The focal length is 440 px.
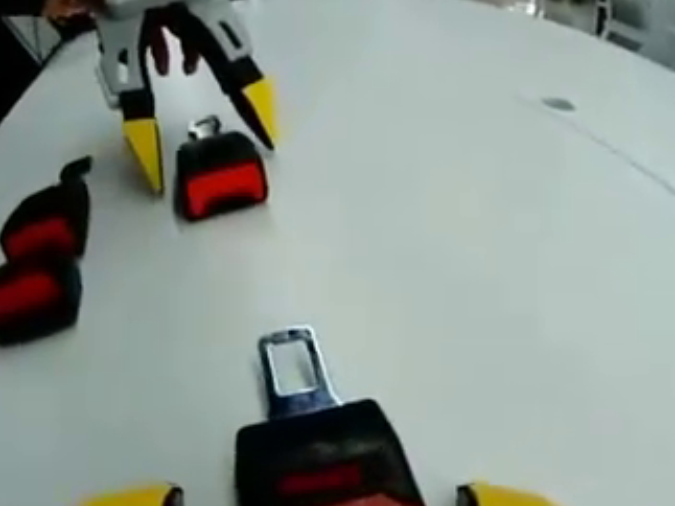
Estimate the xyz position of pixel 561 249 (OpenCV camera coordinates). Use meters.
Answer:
(0.123, -0.004, 0.222)

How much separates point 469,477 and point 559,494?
0.113 feet

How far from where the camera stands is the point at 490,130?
34.2cm

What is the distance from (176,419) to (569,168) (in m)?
0.30

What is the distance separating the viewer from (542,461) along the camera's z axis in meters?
0.13

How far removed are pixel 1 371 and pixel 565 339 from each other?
26.4cm

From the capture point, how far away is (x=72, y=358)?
0.17 meters

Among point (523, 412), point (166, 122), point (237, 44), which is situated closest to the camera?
point (523, 412)

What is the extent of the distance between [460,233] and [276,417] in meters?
0.15

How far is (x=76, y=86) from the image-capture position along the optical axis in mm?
569

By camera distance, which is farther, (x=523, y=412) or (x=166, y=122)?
(x=166, y=122)

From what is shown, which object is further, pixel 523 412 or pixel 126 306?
pixel 126 306

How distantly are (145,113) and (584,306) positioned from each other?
27.2 cm

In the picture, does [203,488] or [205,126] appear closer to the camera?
[203,488]

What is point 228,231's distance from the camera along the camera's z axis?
0.24m

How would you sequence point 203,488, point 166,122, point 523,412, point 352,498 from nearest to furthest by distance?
1. point 352,498
2. point 203,488
3. point 523,412
4. point 166,122

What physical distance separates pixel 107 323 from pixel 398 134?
245mm

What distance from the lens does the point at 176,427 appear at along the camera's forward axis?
0.478ft

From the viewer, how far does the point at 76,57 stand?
0.82 m

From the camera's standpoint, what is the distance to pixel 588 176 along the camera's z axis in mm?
288

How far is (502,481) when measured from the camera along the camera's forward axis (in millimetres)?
128

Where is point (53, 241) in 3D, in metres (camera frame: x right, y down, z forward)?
(-0.155, -0.010, 0.206)

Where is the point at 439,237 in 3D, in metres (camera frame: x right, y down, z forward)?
(0.054, -0.009, 0.229)
